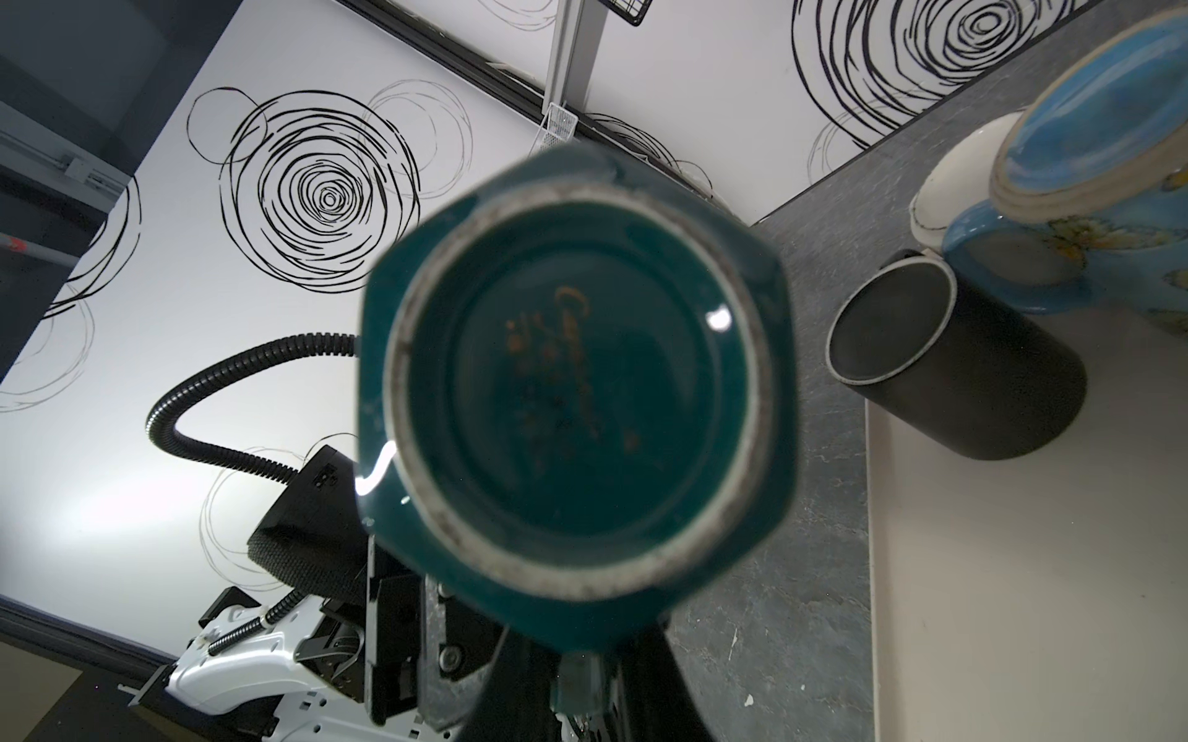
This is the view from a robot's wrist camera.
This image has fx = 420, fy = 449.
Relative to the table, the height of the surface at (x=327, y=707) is 302 millimetres.
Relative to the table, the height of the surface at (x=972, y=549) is 0 millimetres.
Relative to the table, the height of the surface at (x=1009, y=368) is 50 millimetres.
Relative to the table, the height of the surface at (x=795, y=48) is 136 millimetres.
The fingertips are 243 millimetres off the table.
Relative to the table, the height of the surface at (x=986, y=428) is 31 millimetres.
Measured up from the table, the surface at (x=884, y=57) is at 54 millimetres.
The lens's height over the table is 277 millimetres.
